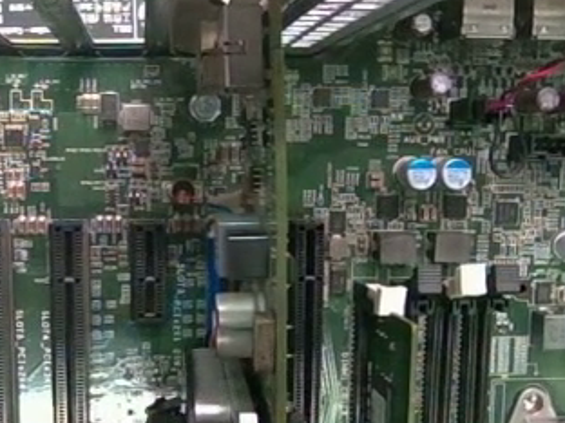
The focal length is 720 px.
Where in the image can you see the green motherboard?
66,132

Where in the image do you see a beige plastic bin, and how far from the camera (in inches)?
The camera can't see the beige plastic bin from here.

